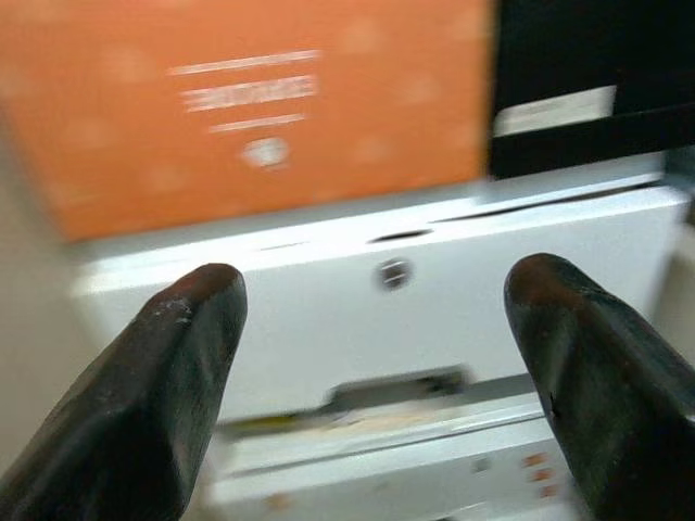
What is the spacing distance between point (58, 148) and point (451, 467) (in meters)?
0.456

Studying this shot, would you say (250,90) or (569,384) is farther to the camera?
(250,90)

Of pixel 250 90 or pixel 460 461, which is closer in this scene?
pixel 250 90

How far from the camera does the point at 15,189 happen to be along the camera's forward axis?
0.263 m

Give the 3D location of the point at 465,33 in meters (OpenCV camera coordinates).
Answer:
(0.065, -0.128, 0.248)

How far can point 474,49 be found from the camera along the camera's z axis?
0.830 ft

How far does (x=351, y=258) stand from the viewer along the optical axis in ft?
0.996

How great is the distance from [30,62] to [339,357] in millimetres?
273

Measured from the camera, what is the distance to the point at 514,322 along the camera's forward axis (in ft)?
0.324

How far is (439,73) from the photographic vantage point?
10.15 inches

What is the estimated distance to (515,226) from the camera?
1.002 feet

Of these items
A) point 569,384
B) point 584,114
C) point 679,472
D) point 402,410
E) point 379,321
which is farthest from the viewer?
point 402,410

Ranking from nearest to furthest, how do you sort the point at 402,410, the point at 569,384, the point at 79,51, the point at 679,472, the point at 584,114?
the point at 679,472
the point at 569,384
the point at 79,51
the point at 584,114
the point at 402,410

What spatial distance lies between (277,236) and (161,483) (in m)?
0.252

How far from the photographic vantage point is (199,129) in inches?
10.12

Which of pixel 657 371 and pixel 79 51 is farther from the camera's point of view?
pixel 79 51

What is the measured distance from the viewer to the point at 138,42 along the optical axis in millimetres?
232

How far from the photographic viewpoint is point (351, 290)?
0.319 meters

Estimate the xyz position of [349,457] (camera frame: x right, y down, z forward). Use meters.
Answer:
(-0.001, 0.207, 0.463)

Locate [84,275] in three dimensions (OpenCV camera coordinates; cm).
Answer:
(-18.4, 1.0, 30.4)

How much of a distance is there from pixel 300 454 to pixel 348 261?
0.266m

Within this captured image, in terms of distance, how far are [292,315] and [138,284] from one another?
10.7 centimetres

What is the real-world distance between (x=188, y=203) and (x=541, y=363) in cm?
24.7
